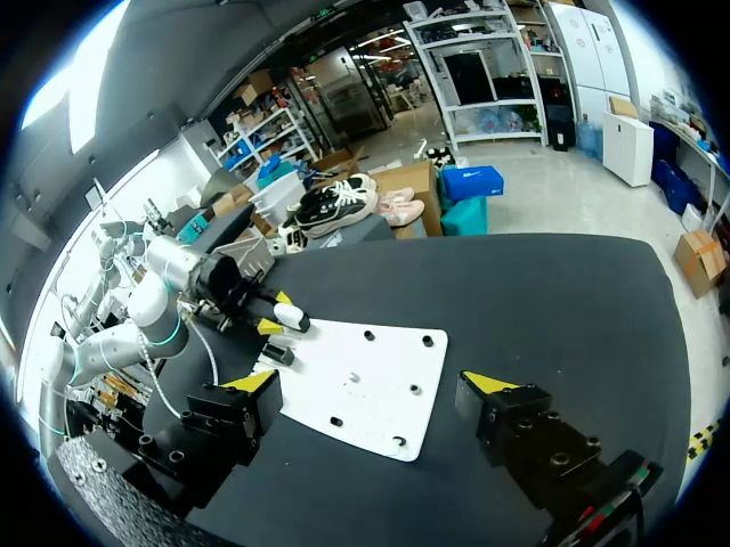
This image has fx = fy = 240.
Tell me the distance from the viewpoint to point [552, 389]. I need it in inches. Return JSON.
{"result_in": 7.1}
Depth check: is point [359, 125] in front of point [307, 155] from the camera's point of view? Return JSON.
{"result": false}
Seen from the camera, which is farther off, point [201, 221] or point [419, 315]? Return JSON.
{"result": "point [201, 221]"}
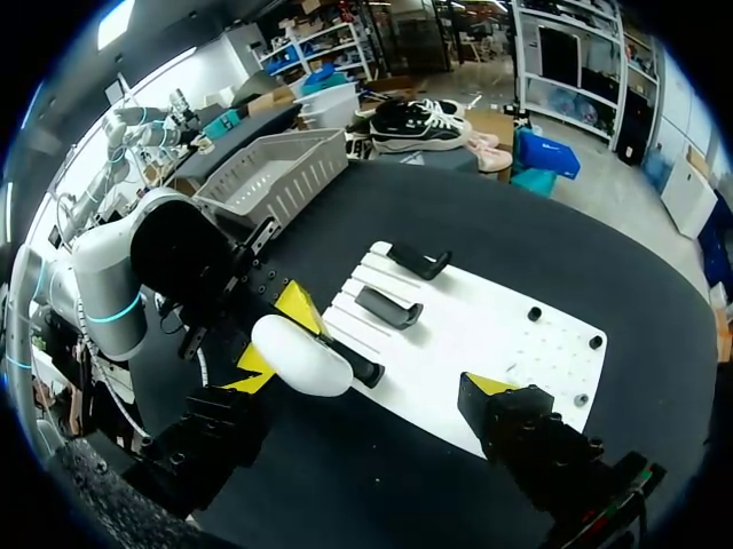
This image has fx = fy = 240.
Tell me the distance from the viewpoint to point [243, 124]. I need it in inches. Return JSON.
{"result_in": 50.3}
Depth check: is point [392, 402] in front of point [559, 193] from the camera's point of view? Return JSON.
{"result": true}
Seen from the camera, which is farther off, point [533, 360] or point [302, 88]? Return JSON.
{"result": "point [302, 88]"}
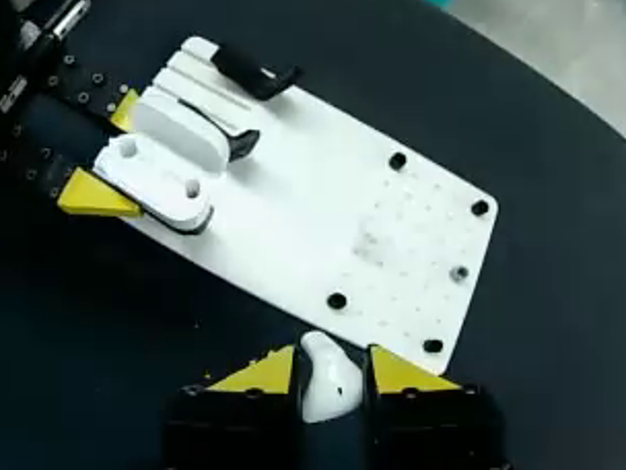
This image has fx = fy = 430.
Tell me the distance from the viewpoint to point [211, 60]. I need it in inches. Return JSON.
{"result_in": 11.9}
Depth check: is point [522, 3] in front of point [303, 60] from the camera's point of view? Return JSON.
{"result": false}
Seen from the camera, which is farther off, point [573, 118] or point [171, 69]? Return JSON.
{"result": "point [573, 118]"}
